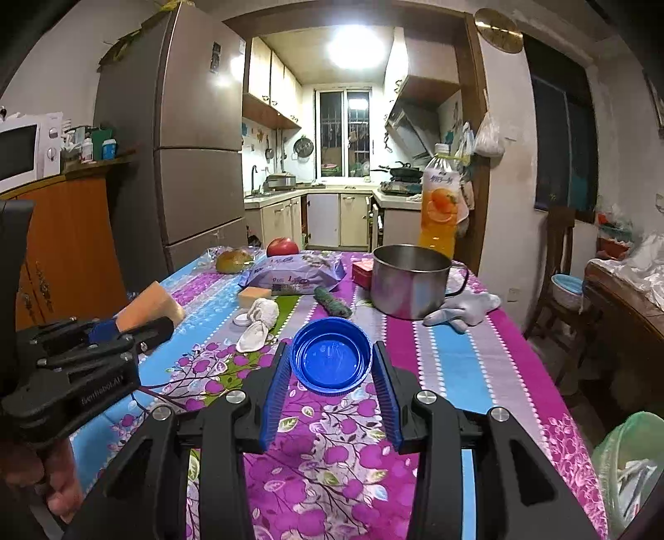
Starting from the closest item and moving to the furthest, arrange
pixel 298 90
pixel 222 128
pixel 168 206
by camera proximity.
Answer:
pixel 168 206 < pixel 222 128 < pixel 298 90

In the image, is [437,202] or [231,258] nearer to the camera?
[437,202]

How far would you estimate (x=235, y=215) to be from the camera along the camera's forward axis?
1.171 metres

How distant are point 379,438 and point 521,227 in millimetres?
1541

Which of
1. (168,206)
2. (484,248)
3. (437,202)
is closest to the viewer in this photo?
(437,202)

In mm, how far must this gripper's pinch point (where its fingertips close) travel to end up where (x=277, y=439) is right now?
146

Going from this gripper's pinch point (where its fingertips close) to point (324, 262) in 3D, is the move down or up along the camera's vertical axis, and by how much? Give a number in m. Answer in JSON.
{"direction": "up", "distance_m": 0.078}

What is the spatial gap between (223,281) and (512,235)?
1.505m

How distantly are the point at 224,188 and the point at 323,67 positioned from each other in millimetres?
2424

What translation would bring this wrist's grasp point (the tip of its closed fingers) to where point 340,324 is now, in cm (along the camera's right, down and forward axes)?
(0.4, -1.6, 0.1)

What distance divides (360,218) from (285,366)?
3.004 meters

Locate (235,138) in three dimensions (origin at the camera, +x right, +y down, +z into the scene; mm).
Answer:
(-471, -716, 1046)

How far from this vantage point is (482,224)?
1.227 meters

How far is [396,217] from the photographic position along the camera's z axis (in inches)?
60.95

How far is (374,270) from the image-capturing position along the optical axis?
0.428 m

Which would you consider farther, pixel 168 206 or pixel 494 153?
pixel 494 153

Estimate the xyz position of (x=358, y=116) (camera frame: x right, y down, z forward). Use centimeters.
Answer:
(37.1, -231.6, 299.1)

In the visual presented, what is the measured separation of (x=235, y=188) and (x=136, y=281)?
0.642 meters

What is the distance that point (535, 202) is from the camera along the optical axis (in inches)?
44.09

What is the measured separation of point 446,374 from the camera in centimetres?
28.5

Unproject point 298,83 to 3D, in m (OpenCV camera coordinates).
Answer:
(-0.433, -2.625, 2.566)

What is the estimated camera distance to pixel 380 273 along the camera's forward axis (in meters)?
0.408

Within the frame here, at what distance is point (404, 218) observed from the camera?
154.2cm

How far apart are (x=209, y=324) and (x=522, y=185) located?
1617mm

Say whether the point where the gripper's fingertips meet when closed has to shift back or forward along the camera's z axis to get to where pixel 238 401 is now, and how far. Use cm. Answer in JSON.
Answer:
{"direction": "back", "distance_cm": 5.9}

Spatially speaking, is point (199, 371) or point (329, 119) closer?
point (199, 371)

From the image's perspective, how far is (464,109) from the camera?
3.773 feet
